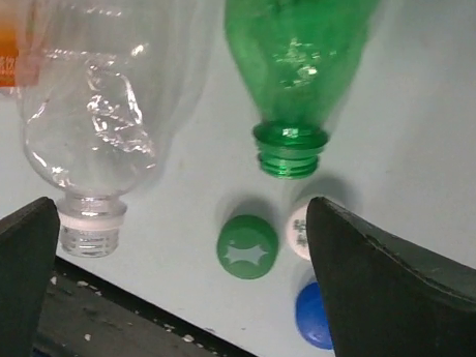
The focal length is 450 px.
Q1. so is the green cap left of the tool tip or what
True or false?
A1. False.

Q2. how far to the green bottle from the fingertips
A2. 8.5 centimetres.

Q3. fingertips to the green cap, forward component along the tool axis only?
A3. 2.0 centimetres.

